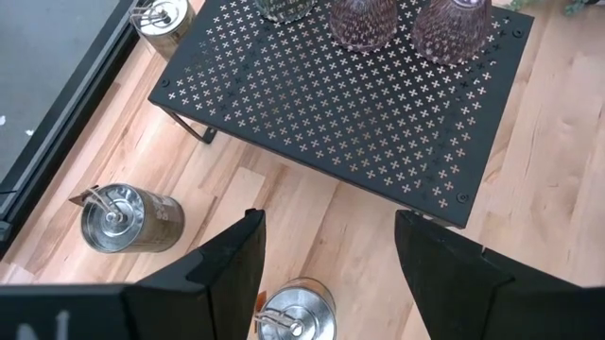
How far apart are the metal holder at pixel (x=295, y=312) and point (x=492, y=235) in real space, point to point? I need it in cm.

approximately 26.1 cm

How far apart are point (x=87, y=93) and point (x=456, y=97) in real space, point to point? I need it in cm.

approximately 50.2 cm

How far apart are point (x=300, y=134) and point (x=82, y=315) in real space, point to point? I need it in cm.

approximately 25.3 cm

